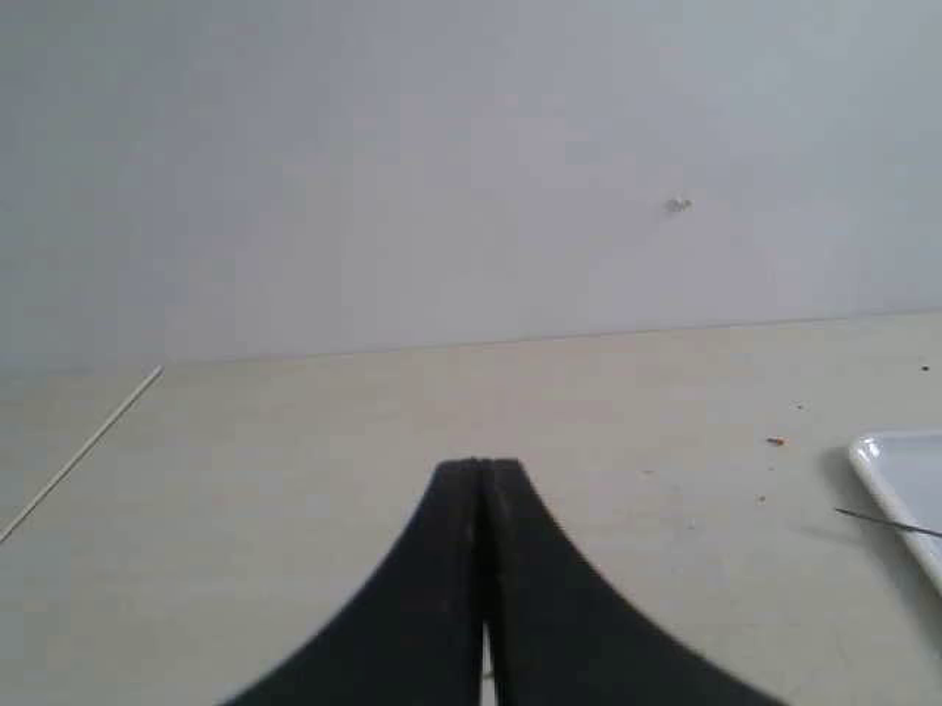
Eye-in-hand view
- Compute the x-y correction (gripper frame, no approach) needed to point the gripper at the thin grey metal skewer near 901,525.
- 24.3 centimetres right; 18.3 centimetres down
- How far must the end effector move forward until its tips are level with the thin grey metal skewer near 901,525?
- 24.6 centimetres
